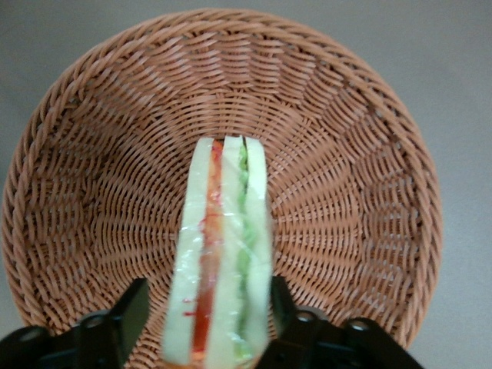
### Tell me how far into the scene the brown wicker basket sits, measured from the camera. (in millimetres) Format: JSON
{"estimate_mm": 238}

